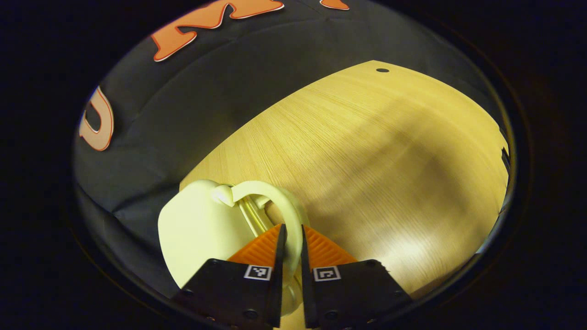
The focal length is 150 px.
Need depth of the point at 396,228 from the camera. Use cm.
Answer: Maybe 14.7 centimeters.
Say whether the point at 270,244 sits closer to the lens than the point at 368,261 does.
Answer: No
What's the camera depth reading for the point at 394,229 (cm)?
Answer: Depth: 14.7 centimeters.
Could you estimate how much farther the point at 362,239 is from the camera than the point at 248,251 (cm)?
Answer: The point at 362,239 is 7.7 centimeters farther back.
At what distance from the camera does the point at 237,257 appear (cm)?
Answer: 7.7 centimeters.
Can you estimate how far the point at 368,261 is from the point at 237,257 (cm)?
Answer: Looks like 8.6 centimeters.
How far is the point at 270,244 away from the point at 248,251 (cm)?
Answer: I get 2.0 centimeters.
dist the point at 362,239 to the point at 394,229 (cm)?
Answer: Close to 4.9 centimeters.
